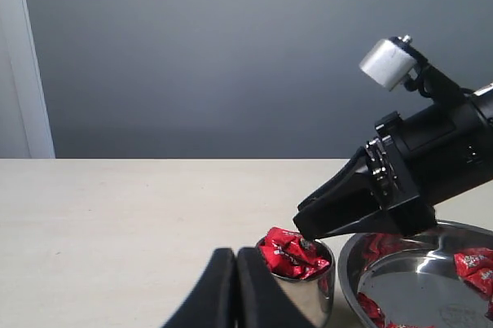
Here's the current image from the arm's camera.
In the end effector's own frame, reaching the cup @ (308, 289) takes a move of 6.3 centimetres right, 13.9 centimetres down and 18.1 centimetres forward.
